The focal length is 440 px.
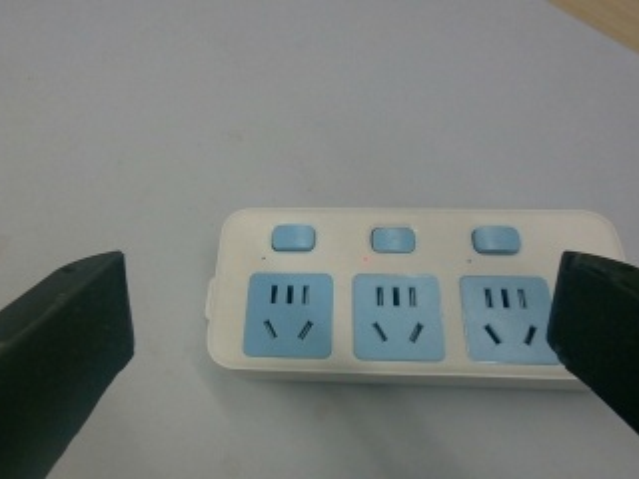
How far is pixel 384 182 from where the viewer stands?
23.1 centimetres

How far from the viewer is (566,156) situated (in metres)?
0.234

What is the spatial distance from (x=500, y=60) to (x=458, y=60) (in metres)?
0.025

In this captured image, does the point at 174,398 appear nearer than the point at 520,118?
Yes

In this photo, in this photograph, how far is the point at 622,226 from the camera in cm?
21.5

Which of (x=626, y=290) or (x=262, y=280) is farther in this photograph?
(x=262, y=280)

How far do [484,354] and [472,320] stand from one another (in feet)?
0.043

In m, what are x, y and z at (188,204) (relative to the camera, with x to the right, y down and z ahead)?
(-0.070, -0.019, 0.229)

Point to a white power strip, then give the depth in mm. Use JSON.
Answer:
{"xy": [414, 294], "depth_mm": 173}

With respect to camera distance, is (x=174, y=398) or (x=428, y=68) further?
(x=428, y=68)

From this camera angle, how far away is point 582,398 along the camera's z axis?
0.181 meters

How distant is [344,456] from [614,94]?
0.795 ft

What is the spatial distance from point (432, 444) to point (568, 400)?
5.9 centimetres

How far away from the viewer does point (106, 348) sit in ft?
0.263

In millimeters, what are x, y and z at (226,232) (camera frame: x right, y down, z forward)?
(-41, -3, 189)

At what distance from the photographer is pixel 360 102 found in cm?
25.5

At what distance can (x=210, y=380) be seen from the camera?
0.618 ft

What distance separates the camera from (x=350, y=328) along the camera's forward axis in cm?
16.8
